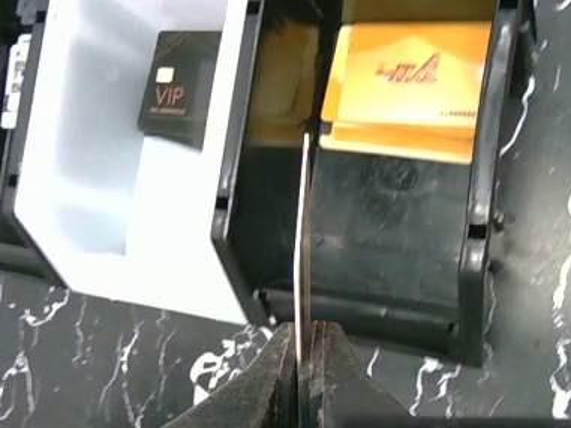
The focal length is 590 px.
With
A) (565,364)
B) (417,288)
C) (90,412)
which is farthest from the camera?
(90,412)

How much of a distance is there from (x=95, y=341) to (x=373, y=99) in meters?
0.232

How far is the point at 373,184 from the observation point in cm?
31.4

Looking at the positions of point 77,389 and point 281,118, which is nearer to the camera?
point 281,118

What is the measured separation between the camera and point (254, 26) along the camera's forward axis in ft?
0.888

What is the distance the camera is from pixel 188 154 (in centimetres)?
36.6

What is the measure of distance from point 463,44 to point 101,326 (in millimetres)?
275

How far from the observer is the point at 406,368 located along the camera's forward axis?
11.60 inches

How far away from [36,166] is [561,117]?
0.267 meters

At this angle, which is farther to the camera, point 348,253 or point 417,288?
point 348,253

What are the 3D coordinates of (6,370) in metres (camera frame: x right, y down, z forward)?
(-0.192, 0.109, 0.414)

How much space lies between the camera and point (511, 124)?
290 millimetres

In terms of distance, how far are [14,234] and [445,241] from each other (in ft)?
0.971

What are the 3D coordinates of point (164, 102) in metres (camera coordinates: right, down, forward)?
(-0.072, -0.066, 0.367)

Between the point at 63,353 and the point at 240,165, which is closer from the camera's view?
the point at 240,165

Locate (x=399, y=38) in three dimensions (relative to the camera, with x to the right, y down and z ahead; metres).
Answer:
(0.060, -0.091, 0.312)

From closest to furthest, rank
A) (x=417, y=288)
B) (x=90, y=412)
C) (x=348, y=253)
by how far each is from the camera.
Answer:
(x=417, y=288), (x=348, y=253), (x=90, y=412)

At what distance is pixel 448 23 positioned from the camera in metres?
0.301

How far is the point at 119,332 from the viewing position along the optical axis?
0.377 meters

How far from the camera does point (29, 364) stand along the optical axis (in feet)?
1.333

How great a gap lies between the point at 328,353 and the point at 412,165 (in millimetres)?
204

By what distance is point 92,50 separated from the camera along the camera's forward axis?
34.1 centimetres

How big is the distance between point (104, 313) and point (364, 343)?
6.99 inches
